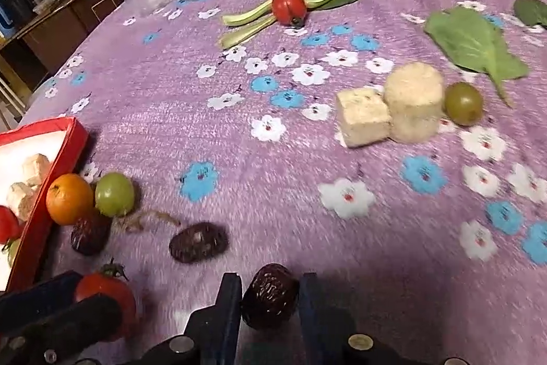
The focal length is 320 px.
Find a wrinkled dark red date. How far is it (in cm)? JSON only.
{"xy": [270, 297], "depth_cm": 11.8}
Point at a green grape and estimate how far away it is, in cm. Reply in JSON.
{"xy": [463, 103], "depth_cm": 14.4}
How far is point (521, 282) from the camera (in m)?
0.107
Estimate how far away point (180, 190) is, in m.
0.185
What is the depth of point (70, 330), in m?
0.095
